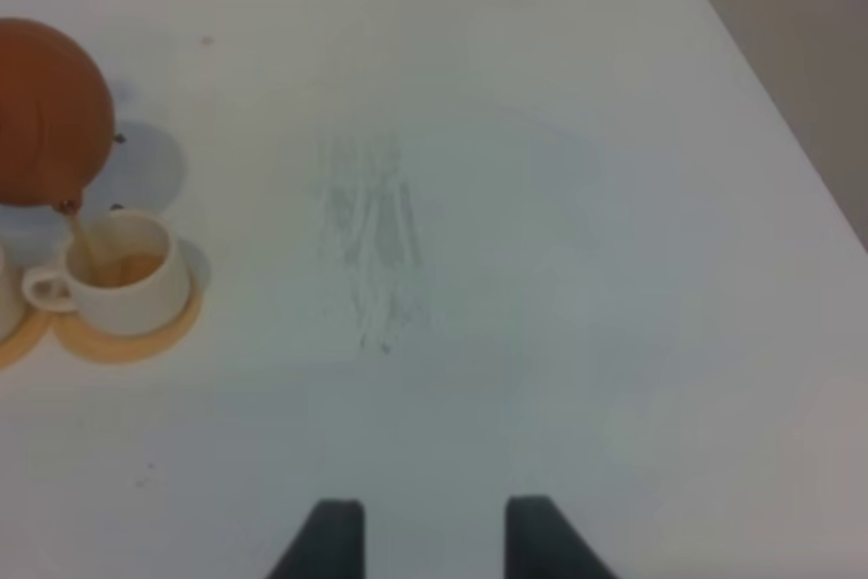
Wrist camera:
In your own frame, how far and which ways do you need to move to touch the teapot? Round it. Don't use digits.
left by six inches, then up by one inch, then forward by ten inches
